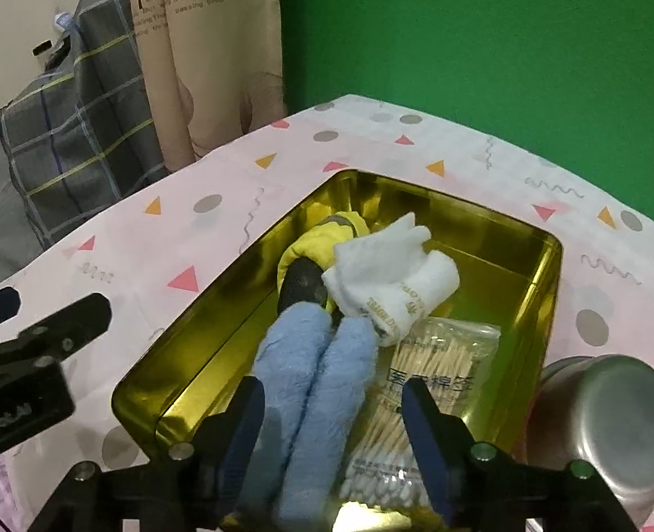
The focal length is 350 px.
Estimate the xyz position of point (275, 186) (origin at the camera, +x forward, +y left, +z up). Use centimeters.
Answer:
(34.0, 5.1, 8.0)

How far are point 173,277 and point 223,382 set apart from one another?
112mm

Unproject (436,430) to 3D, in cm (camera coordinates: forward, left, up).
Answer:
(8.2, -2.9, -4.4)

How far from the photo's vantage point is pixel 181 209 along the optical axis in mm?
336

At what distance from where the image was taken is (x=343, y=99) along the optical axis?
513 mm

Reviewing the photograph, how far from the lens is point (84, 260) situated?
11.78 inches

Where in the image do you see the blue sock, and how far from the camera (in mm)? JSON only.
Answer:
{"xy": [314, 399], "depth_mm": 138}

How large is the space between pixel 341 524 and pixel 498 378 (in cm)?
11.9

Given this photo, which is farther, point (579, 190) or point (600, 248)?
point (579, 190)

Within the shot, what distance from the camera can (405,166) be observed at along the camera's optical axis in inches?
13.73

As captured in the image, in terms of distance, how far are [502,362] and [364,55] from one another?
494 mm

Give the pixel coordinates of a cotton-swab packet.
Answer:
(427, 370)

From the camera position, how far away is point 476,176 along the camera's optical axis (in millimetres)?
328

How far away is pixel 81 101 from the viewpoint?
49.3 centimetres

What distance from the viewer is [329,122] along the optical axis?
44.9 cm

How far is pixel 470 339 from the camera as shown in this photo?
18.9 cm

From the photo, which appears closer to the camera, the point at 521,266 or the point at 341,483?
the point at 341,483

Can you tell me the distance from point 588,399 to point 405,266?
0.422 feet

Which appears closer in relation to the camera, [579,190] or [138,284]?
[138,284]
